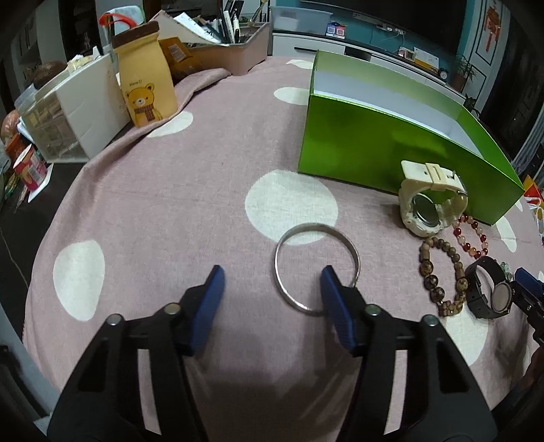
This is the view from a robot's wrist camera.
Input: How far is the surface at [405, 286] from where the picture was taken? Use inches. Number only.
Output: 4.8
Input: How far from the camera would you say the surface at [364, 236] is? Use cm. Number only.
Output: 14.5
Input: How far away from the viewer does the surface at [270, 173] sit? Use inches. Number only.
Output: 6.9
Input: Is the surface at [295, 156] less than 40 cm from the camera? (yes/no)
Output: yes
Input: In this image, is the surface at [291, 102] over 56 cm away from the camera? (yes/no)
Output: no
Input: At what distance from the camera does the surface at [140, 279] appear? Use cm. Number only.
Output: 11.7
